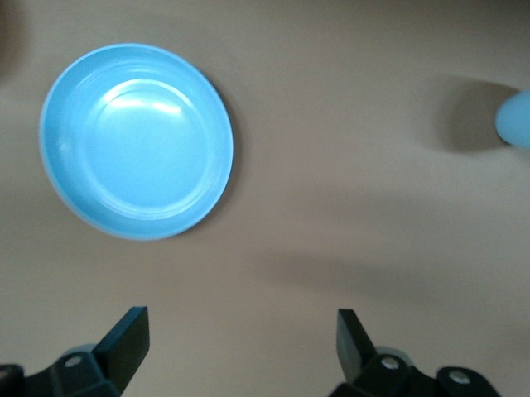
Tell me which way, left or right, the TCP should go for the blue plate seen at [137, 144].
Left, I think.
How far away along the pointing direction is the blue plate seen at [137, 144] from the gripper fingertips?
19.4 centimetres from the fingertips.
